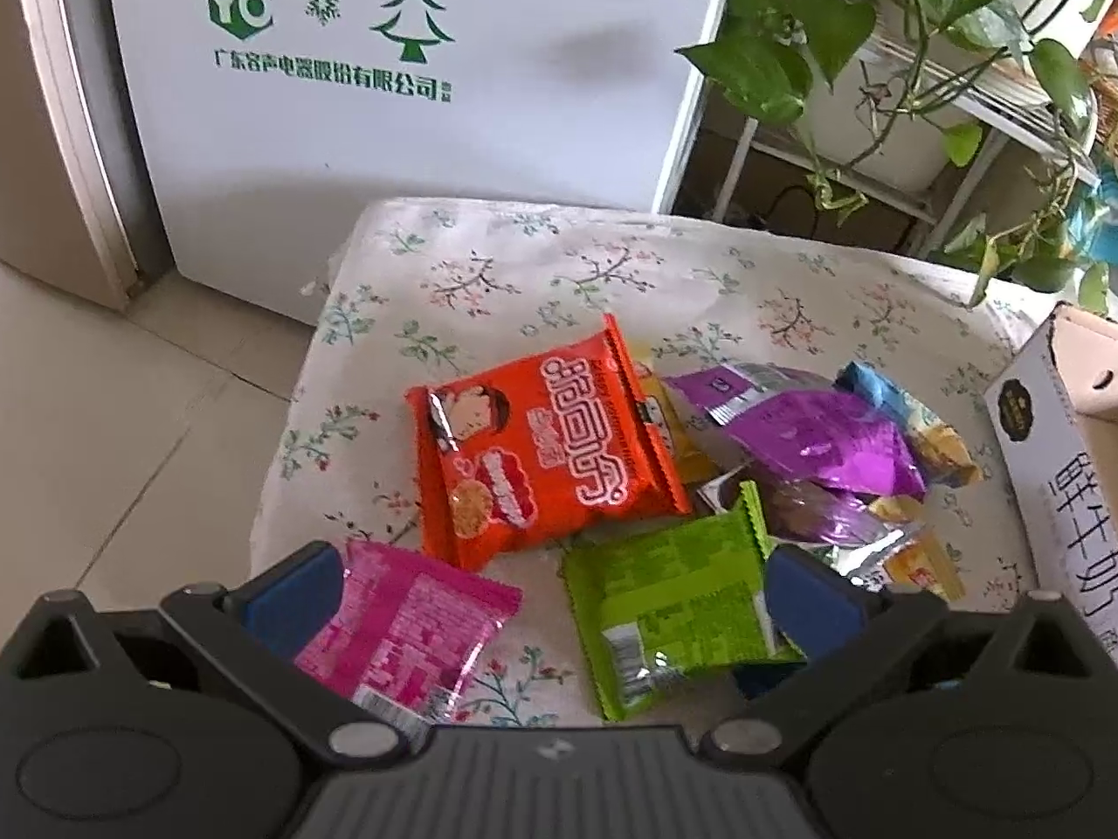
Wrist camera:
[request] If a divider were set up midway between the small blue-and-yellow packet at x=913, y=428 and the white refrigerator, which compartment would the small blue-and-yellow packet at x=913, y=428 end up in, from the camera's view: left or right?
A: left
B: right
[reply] B
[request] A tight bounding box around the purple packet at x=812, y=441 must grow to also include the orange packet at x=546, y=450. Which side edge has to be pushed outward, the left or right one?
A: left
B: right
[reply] A
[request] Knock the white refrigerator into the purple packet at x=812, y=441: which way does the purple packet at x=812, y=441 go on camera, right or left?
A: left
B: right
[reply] B
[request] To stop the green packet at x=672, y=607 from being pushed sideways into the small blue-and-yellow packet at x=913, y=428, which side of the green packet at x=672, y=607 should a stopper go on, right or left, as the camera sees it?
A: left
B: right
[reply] B
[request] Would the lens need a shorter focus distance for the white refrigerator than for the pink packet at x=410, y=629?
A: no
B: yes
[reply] A
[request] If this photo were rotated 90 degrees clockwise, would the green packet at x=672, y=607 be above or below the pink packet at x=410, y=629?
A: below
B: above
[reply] A
